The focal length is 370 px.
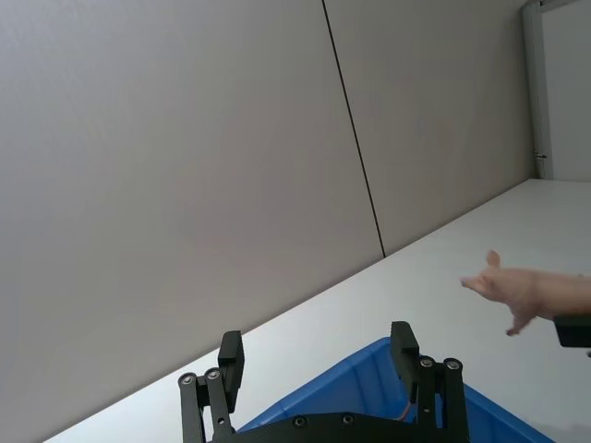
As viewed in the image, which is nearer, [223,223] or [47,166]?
[47,166]

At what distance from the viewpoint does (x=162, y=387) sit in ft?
1.54

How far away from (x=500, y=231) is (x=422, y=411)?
1.866ft

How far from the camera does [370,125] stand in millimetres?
594

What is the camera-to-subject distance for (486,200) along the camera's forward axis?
0.75m

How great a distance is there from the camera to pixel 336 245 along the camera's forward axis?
59.8 cm

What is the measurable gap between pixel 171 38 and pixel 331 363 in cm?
44.0

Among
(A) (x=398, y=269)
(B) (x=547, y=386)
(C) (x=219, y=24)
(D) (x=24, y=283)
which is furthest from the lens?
(A) (x=398, y=269)

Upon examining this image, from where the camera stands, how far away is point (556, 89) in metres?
0.69

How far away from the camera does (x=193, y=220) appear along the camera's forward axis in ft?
1.59

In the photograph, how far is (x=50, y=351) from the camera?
422 millimetres

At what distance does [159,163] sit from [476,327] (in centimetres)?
43.2

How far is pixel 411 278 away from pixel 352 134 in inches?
9.59

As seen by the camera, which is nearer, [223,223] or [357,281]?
[223,223]

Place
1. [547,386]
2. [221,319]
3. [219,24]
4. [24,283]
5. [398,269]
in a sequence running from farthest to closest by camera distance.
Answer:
1. [398,269]
2. [221,319]
3. [219,24]
4. [24,283]
5. [547,386]

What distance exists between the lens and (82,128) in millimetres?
414

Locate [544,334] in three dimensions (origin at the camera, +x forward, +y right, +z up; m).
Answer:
(0.386, 0.265, -0.127)

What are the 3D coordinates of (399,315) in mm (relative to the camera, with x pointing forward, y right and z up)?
(485, 137, -133)

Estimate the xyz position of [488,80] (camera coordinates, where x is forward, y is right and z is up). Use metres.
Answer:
(0.694, 0.368, 0.260)

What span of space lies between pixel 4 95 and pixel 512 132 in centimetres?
84.3

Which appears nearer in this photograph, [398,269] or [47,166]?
[47,166]

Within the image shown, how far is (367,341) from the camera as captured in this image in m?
0.45

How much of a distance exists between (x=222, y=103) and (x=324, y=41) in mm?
187
